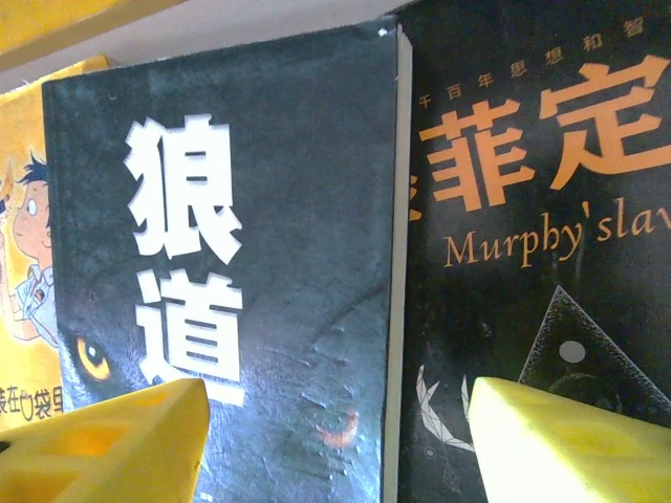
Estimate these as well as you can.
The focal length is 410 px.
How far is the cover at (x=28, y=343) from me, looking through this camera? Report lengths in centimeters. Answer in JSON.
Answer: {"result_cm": 20.6}
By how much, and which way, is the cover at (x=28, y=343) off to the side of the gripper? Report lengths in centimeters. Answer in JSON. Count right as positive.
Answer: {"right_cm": -15.6}
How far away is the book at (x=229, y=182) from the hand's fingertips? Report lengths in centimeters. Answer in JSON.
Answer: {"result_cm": 6.9}
